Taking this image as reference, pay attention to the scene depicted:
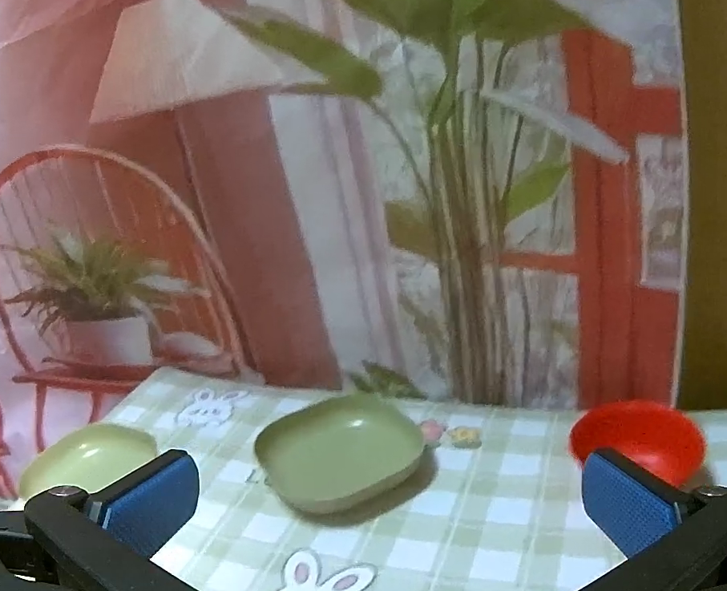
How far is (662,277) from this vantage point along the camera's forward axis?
53.4 centimetres

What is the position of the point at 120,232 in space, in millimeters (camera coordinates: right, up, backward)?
(-302, 78, -700)

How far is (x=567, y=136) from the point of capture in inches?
20.24

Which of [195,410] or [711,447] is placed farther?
[195,410]

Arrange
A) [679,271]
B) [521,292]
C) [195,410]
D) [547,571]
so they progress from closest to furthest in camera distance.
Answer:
[547,571], [679,271], [521,292], [195,410]

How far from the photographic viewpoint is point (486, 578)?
0.41 m

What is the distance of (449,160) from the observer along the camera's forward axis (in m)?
0.56

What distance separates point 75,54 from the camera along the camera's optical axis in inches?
23.18

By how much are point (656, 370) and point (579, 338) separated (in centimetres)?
9.1

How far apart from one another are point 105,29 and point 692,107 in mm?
608

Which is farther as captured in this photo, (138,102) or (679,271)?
(138,102)

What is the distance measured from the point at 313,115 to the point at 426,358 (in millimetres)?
300

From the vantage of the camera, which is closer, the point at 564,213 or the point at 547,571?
the point at 547,571

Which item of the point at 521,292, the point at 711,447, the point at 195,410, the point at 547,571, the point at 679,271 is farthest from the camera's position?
the point at 195,410

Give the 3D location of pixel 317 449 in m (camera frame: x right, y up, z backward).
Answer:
(-0.047, -0.152, -0.580)

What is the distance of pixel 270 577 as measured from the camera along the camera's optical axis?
1.439 ft

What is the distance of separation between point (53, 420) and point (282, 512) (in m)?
0.58

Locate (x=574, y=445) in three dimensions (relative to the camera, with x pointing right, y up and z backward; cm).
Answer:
(17.5, -12.5, -46.7)

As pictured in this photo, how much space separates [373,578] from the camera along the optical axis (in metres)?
0.43

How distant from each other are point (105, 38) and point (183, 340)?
401 mm

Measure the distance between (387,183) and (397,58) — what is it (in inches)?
4.97

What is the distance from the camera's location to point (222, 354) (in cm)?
77.8

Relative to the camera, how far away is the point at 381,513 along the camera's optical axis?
1.617 feet
